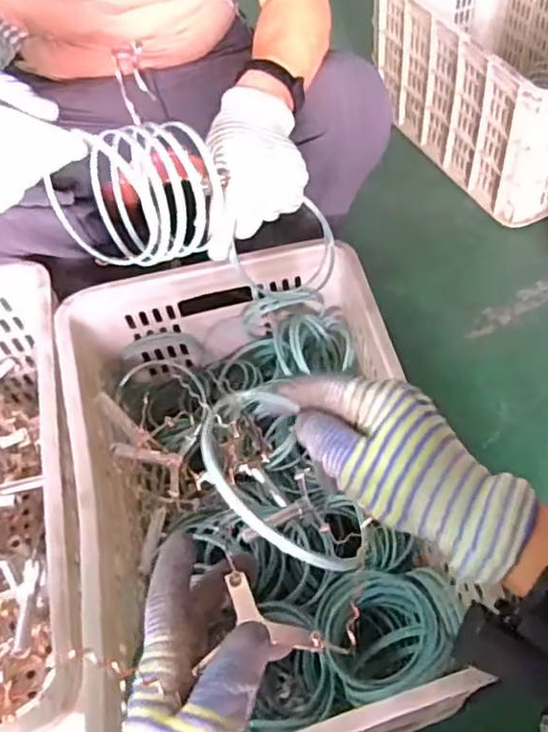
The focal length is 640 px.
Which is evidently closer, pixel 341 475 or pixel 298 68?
pixel 341 475

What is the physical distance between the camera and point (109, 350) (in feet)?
2.908

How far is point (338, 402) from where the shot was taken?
0.366 metres

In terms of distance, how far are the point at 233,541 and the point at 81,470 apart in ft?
0.548

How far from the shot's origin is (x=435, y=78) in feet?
4.070

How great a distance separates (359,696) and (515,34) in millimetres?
1418

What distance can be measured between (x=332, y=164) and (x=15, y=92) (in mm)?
359

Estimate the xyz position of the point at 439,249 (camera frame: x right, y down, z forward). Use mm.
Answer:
(321, -224, 1206)

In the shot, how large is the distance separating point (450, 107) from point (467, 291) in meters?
0.390

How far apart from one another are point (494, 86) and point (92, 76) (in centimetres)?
64.5

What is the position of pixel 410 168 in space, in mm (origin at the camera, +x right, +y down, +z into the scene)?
(295, -421, 1343)

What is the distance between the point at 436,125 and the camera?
1.315 metres

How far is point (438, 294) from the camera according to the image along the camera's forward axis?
44.79 inches

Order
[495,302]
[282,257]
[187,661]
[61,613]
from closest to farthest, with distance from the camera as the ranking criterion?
[187,661] → [61,613] → [282,257] → [495,302]

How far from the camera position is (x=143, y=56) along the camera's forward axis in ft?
2.928

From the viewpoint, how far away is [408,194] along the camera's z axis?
129.7 centimetres

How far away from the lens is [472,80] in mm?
1124

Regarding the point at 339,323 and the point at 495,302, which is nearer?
the point at 339,323

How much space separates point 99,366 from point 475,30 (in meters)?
1.215

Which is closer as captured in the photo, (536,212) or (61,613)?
(61,613)

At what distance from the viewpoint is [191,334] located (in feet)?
3.027

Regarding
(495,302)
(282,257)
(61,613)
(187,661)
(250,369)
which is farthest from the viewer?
(495,302)

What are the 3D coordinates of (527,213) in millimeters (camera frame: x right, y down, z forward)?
(494, -297, 1190)
